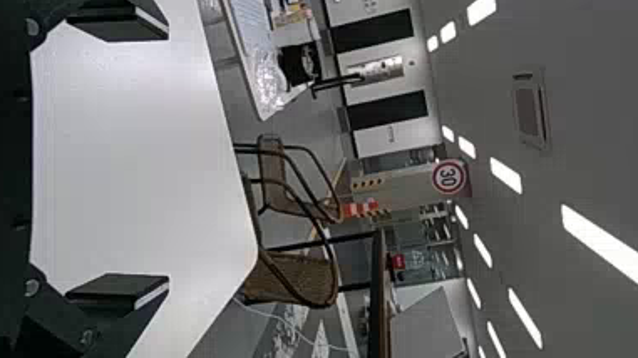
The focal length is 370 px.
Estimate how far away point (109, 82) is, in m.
0.40
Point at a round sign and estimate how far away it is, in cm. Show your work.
Location: (447, 173)
Edges: (432, 177), (466, 177)
Apparent size = 466 - 432 = 34 px
True size ≈ 44.8 cm
Depth = focal length × true size / apparent size = 370 × 44.8 / 34 = 487.5 cm
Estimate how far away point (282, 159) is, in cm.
206.8
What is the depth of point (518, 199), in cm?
502.7
